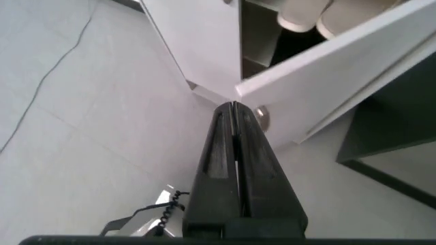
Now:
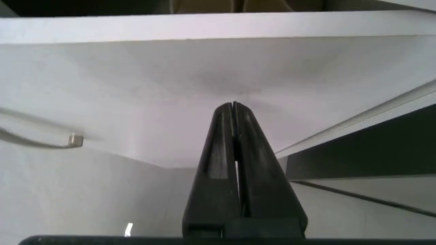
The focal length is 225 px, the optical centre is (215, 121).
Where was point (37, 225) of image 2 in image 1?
[125, 145]
